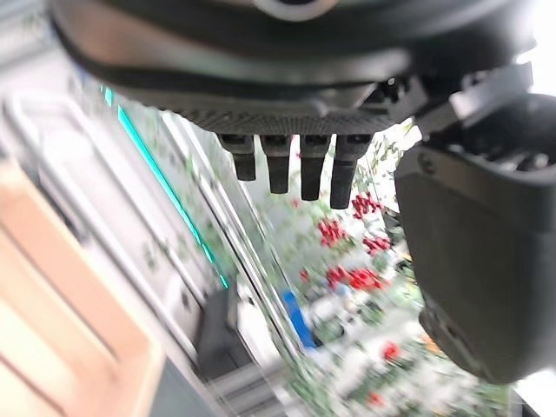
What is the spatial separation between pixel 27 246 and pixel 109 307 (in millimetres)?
128

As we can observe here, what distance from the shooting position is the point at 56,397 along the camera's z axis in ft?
1.11

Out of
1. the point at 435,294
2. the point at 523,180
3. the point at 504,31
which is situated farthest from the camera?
the point at 435,294

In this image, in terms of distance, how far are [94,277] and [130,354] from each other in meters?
0.14

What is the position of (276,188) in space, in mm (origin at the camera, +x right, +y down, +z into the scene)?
(-8, -17, 158)

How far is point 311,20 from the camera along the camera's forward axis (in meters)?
0.04

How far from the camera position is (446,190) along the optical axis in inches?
2.97

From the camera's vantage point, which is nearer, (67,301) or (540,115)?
(540,115)

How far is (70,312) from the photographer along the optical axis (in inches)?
14.49

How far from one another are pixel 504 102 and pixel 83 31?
0.288 feet

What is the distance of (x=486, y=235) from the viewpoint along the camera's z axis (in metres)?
0.07

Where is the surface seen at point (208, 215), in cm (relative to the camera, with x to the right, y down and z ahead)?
(-23.9, -0.4, 76.1)

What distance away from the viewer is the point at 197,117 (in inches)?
2.71

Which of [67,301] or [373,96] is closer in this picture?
[373,96]

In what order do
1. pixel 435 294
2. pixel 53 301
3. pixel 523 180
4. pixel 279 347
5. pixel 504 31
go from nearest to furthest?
pixel 504 31 → pixel 523 180 → pixel 435 294 → pixel 53 301 → pixel 279 347

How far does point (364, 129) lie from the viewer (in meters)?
0.08

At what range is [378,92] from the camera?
6.2 centimetres

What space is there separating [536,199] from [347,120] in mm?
53

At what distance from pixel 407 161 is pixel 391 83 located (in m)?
0.03

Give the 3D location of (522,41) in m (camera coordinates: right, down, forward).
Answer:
(0.042, -0.032, 0.048)

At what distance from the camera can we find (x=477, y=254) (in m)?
0.08

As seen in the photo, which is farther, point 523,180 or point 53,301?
point 53,301

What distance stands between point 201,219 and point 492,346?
744mm
